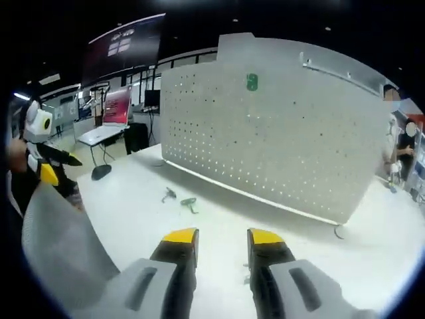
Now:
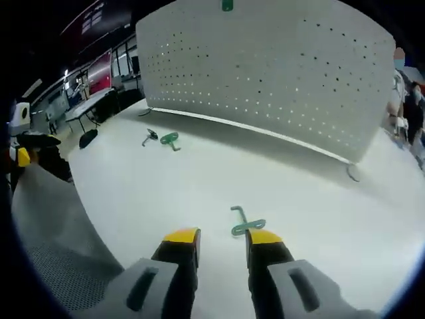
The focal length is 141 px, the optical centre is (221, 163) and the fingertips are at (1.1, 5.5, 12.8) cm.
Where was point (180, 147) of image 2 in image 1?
[196, 210]
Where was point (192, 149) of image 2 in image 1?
[204, 212]
